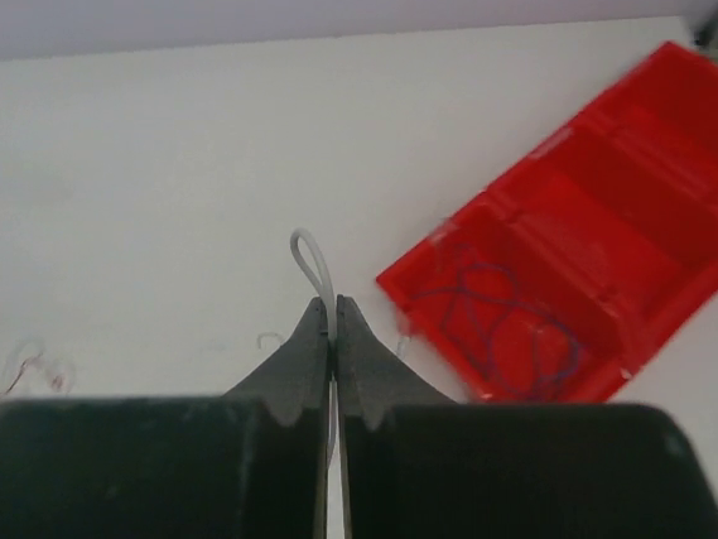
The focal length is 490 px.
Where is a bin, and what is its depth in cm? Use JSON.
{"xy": [601, 229], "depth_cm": 45.7}
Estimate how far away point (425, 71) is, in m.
0.573
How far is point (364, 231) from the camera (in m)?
0.492
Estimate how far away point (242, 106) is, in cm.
58.6
